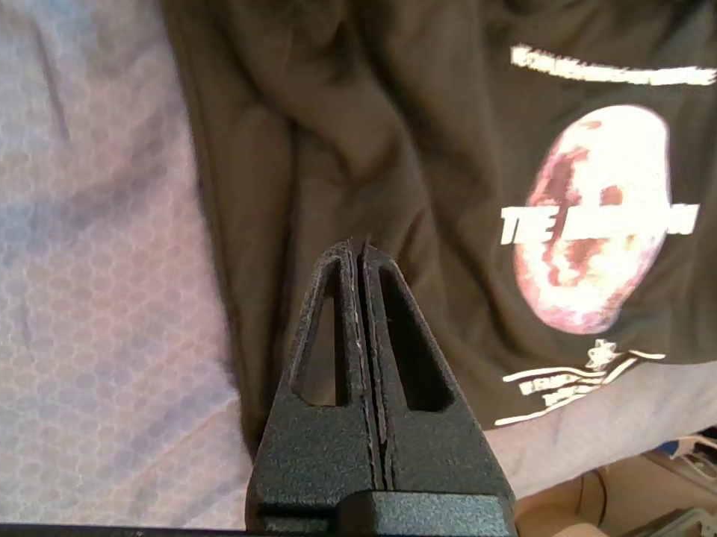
Input: What depth does the camera see pixel 493,27 at? Report lengths in inches. Roughly is fine. Say it as you would aloud.
Output: Nine inches.
Input: Pixel 683,94 vs pixel 253,213: is the first one nearer the camera?
Output: No.
Input: Which object has the greater depth, pixel 28,171 or pixel 635,268?
Output: Pixel 635,268.
Input: does the camera sit more than 4 inches from pixel 210,464
Output: Yes.
Input: i need the depth for pixel 160,135
Report lengths in inches. Roughly is fine. Say it as you would aloud.
Output: Seven inches.
Input: Distance from pixel 635,268 to pixel 160,135? Report lengths in inches. Roughly is fine. Say it as you would aloud.
Output: Twelve inches.
Input: How long would a straight line from pixel 253,213 to pixel 493,27 be? Report lengths in inches. Roughly is fine. Say it as you would aloud.
Output: Six inches.
